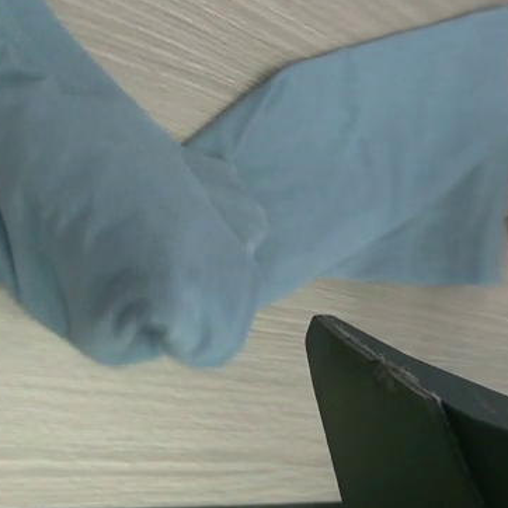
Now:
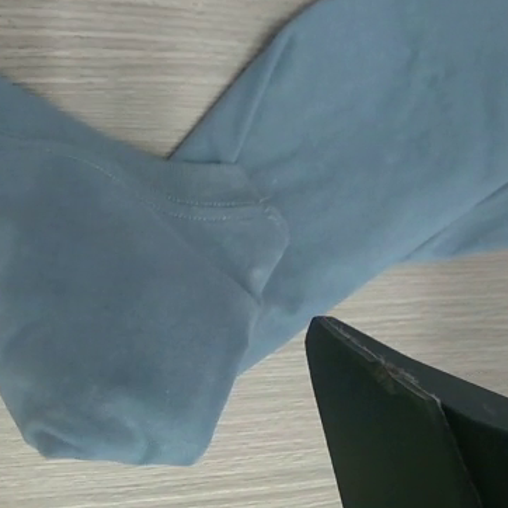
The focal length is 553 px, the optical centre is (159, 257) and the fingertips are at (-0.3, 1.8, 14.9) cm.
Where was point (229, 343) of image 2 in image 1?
[252, 282]
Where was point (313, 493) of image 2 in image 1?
[231, 476]
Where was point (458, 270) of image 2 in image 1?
[354, 293]
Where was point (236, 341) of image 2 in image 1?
[255, 283]
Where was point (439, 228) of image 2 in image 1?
[352, 253]
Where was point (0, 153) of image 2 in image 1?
[72, 99]
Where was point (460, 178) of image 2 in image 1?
[375, 215]
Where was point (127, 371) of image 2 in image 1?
[195, 272]
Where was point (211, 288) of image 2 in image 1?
[232, 239]
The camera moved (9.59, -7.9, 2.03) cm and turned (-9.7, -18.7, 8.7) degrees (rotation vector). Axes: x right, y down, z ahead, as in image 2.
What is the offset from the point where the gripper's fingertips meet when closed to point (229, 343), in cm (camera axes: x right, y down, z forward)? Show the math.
Match in image 1: (252, 282)
Lens distortion: small
With the camera's turn undone = (252, 282) rotated by (9.7, 18.7, -8.7) degrees = (453, 153)
Shift in x = 453 − 229 = 224 px
Pixels from centre = 453 − 159 = 294 px
Depth = (focal length × move right − pixels from centre × move ahead) ÷ shift = (553 × 9.59 − 294 × 2.03) ÷ 224 = (5303.27 − 596.82) ÷ 224 = 4706.45 ÷ 224 = 21.0 cm
Right of the camera = (x − centre x) × depth ÷ focal length = (229 − 159) × 21.0 ÷ 553 = 2.7 cm
Down from the camera = (y − centre y) × depth ÷ focal length = (343 − 257) × 21.0 ÷ 553 = 3.3 cm
From the fingertips = (right, down, depth) − fingertips = (2.7, 3.3, 21.0) − (-0.3, 1.8, 14.9) = (3.0, 1.5, 6.1) cm
Is that point where the fingertips would close? no
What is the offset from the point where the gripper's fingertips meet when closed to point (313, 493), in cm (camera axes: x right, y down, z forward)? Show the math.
Match in image 1: (231, 476)
Lens distortion: small
With the camera's turn undone = (231, 476) rotated by (9.7, 18.7, -8.7) degrees = (449, 363)
Shift in x = 449 − 313 = 136 px
Pixels from centre = 449 − 159 = 290 px
Depth = (focal length × move right − pixels from centre × move ahead) ÷ shift = (553 × 9.59 − 290 × 2.03) ÷ 136 = (5303.27 − 588.7) ÷ 136 = 4714.57 ÷ 136 = 34.7 cm
Right of the camera = (x − centre x) × depth ÷ focal length = (313 − 159) × 34.7 ÷ 553 = 9.7 cm
Down from the camera = (y − centre y) × depth ÷ focal length = (493 − 257) × 34.7 ÷ 553 = 14.8 cm
From the fingertips = (right, down, depth) − fingertips = (9.7, 14.8, 34.7) − (-0.3, 1.8, 14.9) = (10.0, 13.0, 19.8) cm
Is that point where the fingertips would close? no
